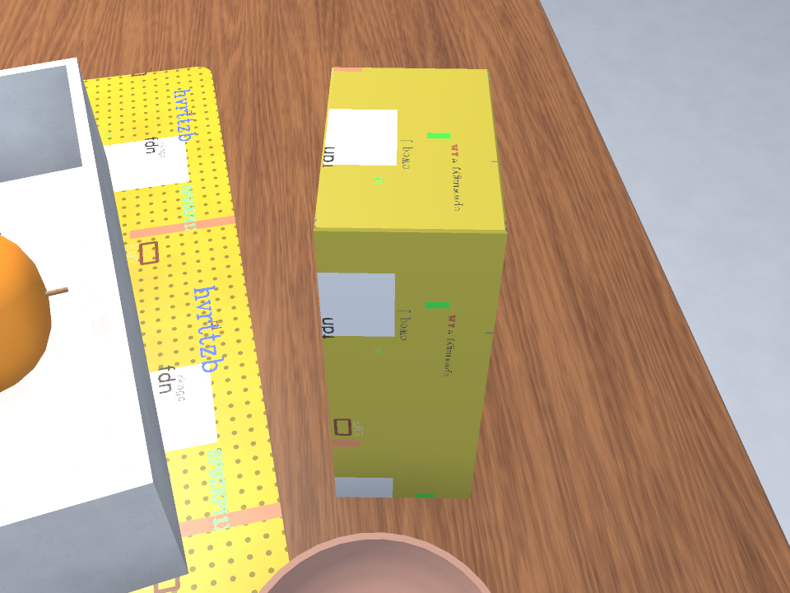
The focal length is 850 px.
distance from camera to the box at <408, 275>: 28.0 cm
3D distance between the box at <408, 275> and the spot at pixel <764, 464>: 108.0 cm
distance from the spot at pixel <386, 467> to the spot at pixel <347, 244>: 13.4 cm
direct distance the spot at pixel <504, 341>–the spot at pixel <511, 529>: 10.9 cm
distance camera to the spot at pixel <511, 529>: 37.7 cm
